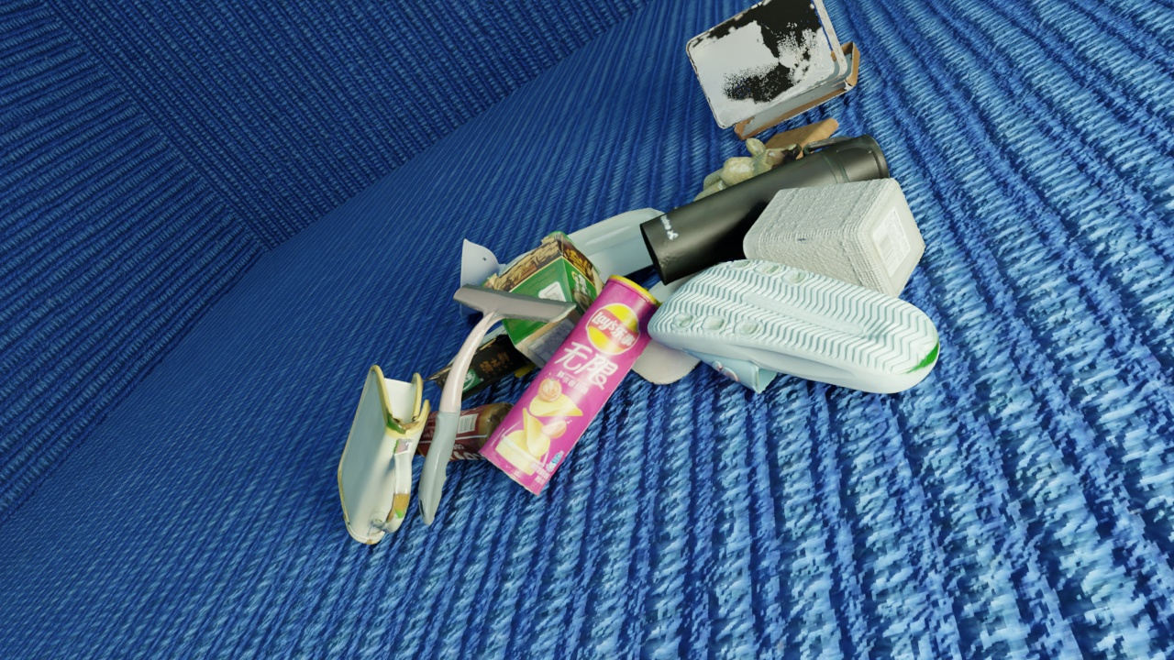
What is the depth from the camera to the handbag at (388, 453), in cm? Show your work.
Edges: (396, 380), (361, 543)
Physical size across the line of sight ≈ 17.2 cm
Apparent size = √((396 - 361)² + (543 - 380)²) = 167 px
Focal length ≈ 840 px
Depth = focal length × physical size / apparent size = 840 × 17.2 / 167 = 86.5 cm
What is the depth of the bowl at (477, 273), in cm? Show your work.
Edges: (470, 241), (465, 315)
Physical size across the line of sight ≈ 11.1 cm
Apparent size = √((470 - 465)² + (315 - 241)²) = 74 px
Depth = focal length × physical size / apparent size = 840 × 11.1 / 74 = 126.0 cm
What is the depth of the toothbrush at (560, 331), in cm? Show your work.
Edges: (532, 363), (652, 295)
Physical size across the line of sight ≈ 16.0 cm
Apparent size = √((652 - 532)² + (363 - 295)²) = 138 px
Depth = focal length × physical size / apparent size = 840 × 16.0 / 138 = 97.4 cm
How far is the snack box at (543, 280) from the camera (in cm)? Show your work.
Edges: (506, 331), (596, 268)
Physical size across the line of sight ≈ 12.0 cm
Apparent size = √((596 - 506)² + (331 - 268)²) = 110 px
Depth = focal length × physical size / apparent size = 840 × 12.0 / 110 = 91.6 cm
